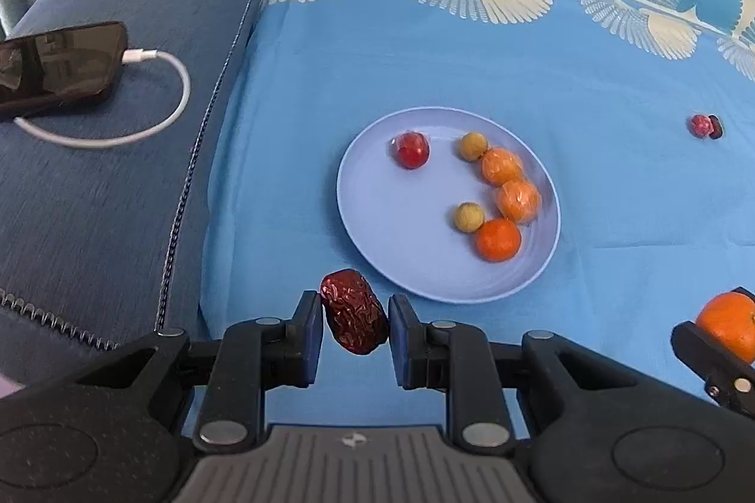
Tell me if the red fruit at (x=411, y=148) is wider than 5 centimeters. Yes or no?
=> No.
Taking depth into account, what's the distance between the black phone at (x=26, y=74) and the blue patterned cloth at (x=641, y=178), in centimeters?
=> About 57.6 centimeters.
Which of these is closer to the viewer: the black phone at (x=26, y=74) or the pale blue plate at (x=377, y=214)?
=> The black phone.
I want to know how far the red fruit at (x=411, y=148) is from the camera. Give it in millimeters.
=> About 400 millimeters.
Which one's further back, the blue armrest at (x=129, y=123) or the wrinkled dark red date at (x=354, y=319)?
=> The blue armrest.
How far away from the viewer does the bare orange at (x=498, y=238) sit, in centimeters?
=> About 35.1 centimeters.
